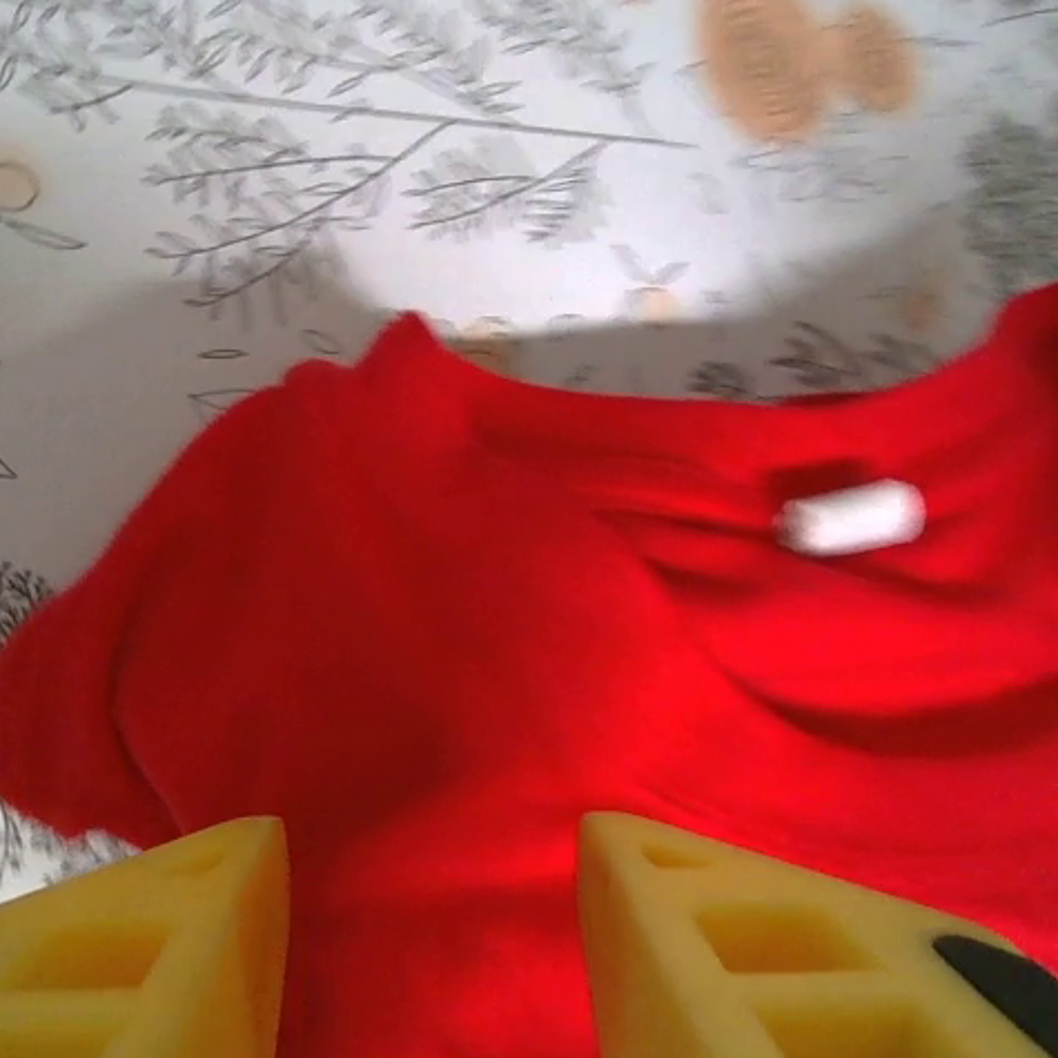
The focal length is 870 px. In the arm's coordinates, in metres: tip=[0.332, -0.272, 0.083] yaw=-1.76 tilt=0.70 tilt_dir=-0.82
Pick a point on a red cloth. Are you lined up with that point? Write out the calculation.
Red cloth: at (433, 671)
Where the gripper would land if lowered vertically: (344, 806)
Error right in the image ≈ 0.013 m
Error up in the image ≈ 0.018 m
Image right, in the arm's axes = (cos(yaw), sin(yaw)) = (cos(-1.76), sin(-1.76)) = (-0.188, -0.982)
Image up, in the arm's axes = (-sin(yaw), cos(yaw)) = (0.982, -0.188)
Move = error right · image right + error up · image up = 0.013 · (-0.188, -0.982) + 0.018 · (0.982, -0.188) = (0.015, -0.016) m
New position = tip + move = (0.332, -0.272) + (0.015, -0.016) = (0.347, -0.288) m
Distance to move = √(0.015² + (-0.016)²) = 0.022 m
Lined up (within 0.02 m)? 0.022 ≥ 0.02, so no
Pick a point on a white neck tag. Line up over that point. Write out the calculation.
White neck tag: at (854, 520)
Where the gripper would land if lowered vertically: (344, 806)
Error right in the image ≈ 0.092 m
Error up in the image ≈ 0.041 m
Image right, in the arm's axes = (cos(yaw), sin(yaw)) = (cos(-1.76), sin(-1.76)) = (-0.188, -0.982)
Image up, in the arm's axes = (-sin(yaw), cos(yaw)) = (0.982, -0.188)
Move = error right · image right + error up · image up = 0.092 · (-0.188, -0.982) + 0.041 · (0.982, -0.188) = (0.023, -0.098) m
New position = tip + move = (0.332, -0.272) + (0.023, -0.098) = (0.355, -0.370) m
Distance to move = √(0.023² + (-0.098)²) = 0.101 m
Already lined up (within 0.02 m)? 0.101 ≥ 0.02, so no
